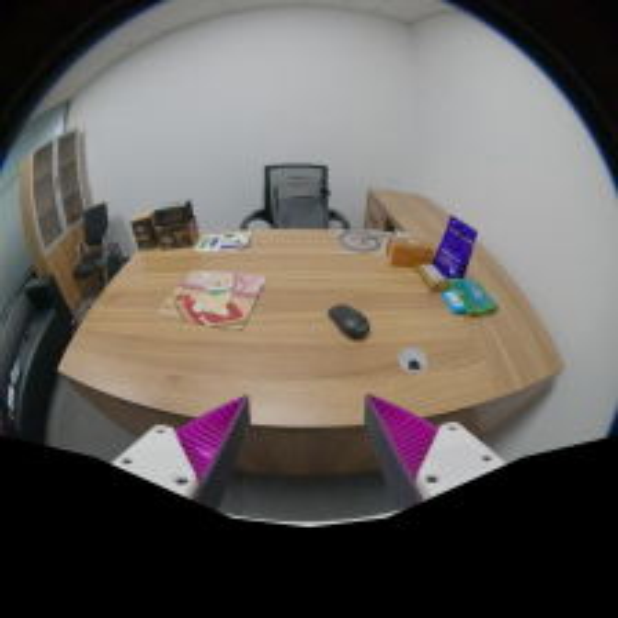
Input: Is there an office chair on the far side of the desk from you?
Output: Yes, there's a black office chair behind the desk.
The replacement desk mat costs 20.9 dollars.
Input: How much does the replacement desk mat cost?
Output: The replacement desk mat costs 20.9 dollars.
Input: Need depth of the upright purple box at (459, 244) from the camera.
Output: Approx. 64.3 centimetres
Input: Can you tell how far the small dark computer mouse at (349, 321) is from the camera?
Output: Approx. 51.9 centimetres
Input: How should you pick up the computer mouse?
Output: I should close my jaws gently on its two sides and lift it straight up, without pressing hard on its buttons.
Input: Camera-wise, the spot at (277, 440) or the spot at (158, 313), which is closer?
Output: The spot at (277, 440)
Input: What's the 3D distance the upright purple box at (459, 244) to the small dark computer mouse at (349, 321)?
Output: Approx. 47.3 centimetres
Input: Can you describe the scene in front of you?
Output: I'm facing a wooden desk in an office with white walls, with a black office chair behind it. Several items are spread over the desk, including some illustrated printed sheets and a few colourful packages. A cabinet and another chair stand off to the left.
